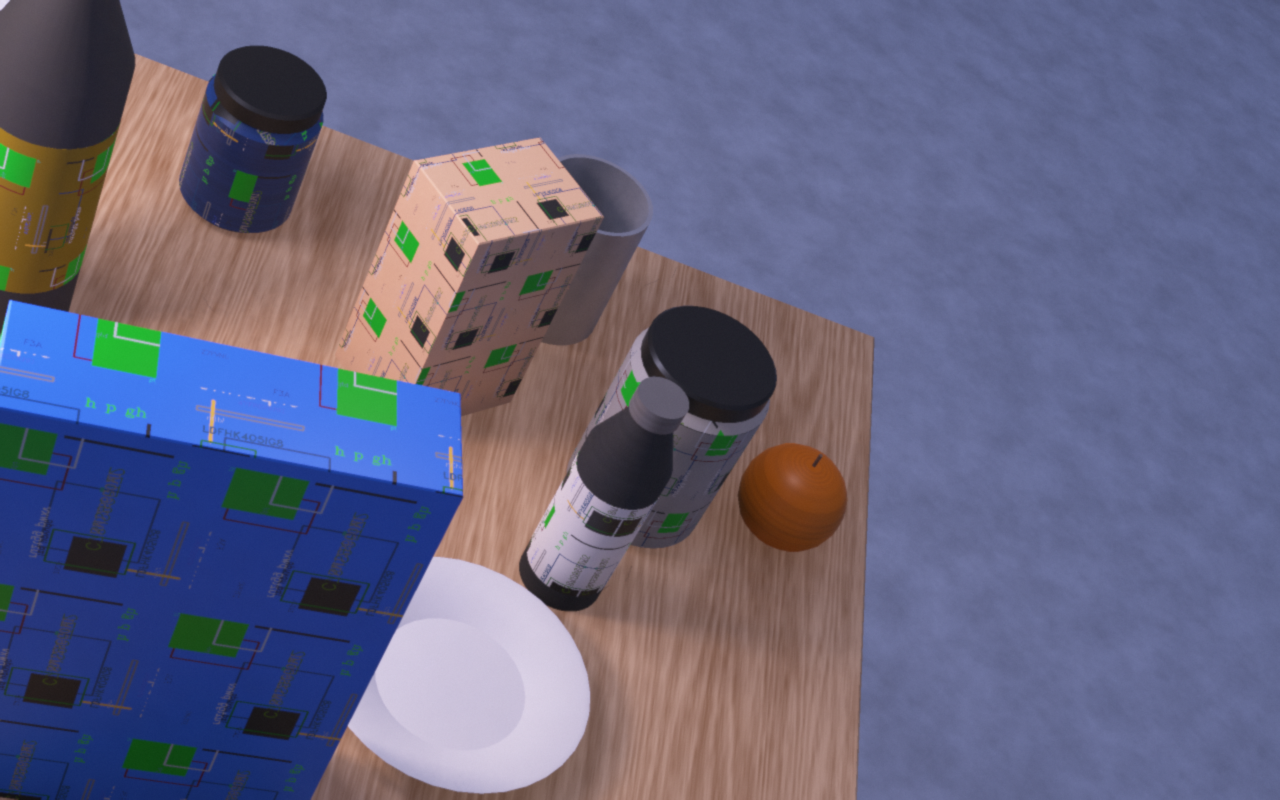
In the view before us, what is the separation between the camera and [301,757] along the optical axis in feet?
3.199

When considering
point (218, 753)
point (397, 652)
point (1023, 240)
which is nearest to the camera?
point (218, 753)

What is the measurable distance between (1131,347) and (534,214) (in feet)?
5.562

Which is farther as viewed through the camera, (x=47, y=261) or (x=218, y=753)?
(x=47, y=261)

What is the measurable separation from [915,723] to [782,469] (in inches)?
35.98

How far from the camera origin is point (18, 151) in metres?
1.070

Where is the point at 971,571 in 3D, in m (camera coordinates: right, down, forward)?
(0.370, 0.191, 2.288)

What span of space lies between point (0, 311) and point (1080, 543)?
1533 millimetres

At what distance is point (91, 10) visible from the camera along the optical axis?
103.2cm

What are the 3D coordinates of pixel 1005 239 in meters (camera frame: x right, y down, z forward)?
(0.491, -0.216, 2.755)

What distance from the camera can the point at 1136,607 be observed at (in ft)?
7.723

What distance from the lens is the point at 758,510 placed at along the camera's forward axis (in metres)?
1.259

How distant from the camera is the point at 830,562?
1.304 m

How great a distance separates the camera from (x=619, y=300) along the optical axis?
1.396m

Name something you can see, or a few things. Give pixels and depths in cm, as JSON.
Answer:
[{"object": "box", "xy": [471, 272], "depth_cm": 114.1}, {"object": "plate", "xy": [475, 685], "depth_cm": 112.7}]

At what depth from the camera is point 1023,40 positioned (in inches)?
123.46

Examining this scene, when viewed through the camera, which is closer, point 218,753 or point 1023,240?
point 218,753

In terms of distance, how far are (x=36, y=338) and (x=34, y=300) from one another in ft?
1.162
